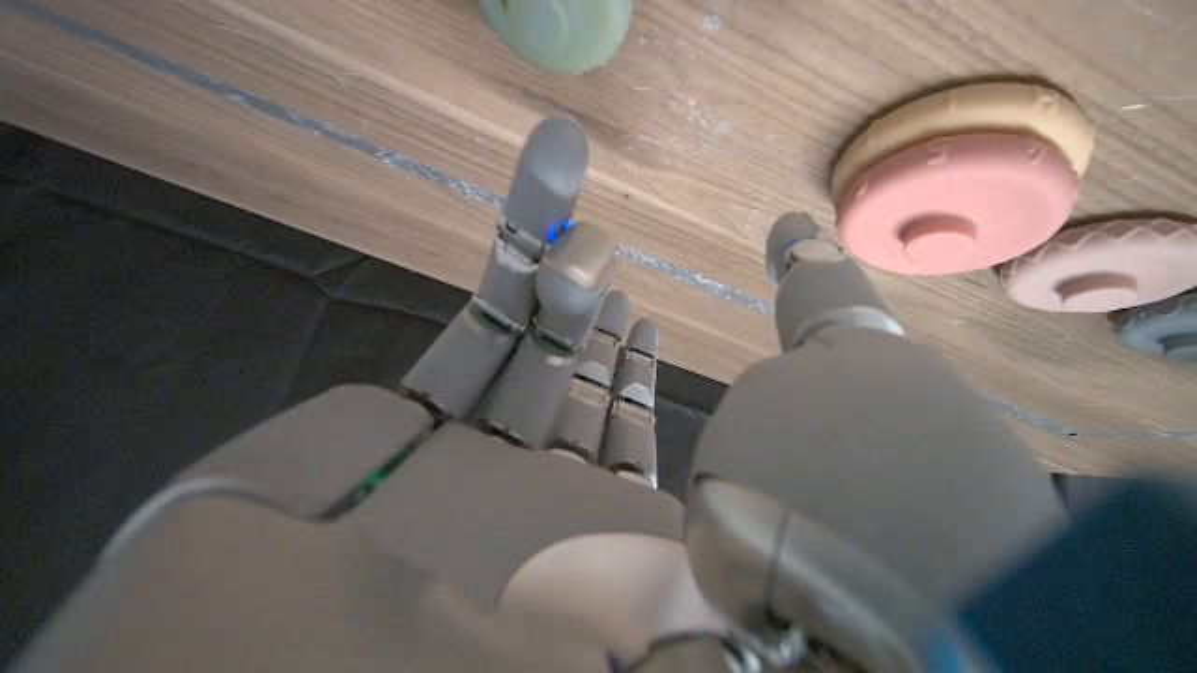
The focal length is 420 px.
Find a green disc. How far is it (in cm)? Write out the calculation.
Pixel: (558, 28)
Edges: (500, 37), (623, 37)
Size in pixels = 623 - 500 = 123 px
Actual size: about 5.0 cm
Depth = focal length * actual size / size in pixels = 420 * 5.0 / 123 = 17.1 cm
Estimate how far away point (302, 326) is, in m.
0.494
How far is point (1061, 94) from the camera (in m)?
0.158
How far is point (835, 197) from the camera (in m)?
0.210
